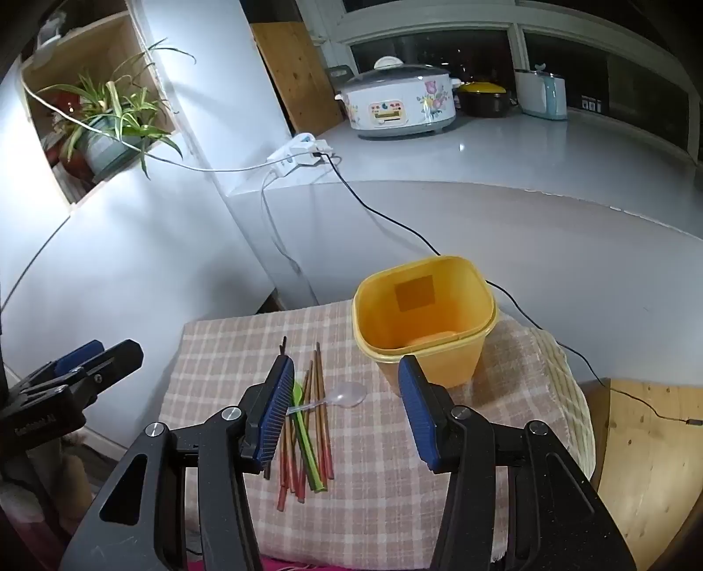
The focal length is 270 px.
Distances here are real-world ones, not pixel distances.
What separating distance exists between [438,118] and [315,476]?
655 millimetres

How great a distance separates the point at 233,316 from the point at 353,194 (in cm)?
44.7

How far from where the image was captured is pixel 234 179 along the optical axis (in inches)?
22.39

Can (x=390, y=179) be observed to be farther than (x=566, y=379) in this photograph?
Yes

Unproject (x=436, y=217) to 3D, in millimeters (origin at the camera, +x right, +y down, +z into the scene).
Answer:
(132, -109, 374)

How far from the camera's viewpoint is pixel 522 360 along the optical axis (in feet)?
0.984

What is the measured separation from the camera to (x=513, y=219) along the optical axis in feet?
1.015

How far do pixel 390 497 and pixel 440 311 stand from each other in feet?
0.806

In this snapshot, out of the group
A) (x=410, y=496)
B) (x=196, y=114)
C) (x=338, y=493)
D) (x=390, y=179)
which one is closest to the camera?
(x=410, y=496)

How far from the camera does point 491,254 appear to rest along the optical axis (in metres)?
0.367

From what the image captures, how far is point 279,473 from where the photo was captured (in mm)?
292

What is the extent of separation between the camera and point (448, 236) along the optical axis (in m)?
0.387

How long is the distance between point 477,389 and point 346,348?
202mm

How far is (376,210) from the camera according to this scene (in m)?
0.415

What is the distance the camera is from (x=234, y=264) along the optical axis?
634mm

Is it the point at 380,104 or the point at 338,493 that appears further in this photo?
the point at 380,104

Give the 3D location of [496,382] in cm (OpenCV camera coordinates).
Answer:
(19.4, 11.7, 29.6)

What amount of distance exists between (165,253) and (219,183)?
0.202 meters

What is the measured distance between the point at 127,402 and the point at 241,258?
1.495 ft

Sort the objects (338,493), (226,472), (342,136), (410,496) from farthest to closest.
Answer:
1. (342,136)
2. (338,493)
3. (410,496)
4. (226,472)

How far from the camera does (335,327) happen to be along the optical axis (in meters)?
0.443

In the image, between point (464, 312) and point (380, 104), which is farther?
point (380, 104)

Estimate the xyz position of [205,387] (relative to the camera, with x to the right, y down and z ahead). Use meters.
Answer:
(-0.254, 0.173, 0.418)
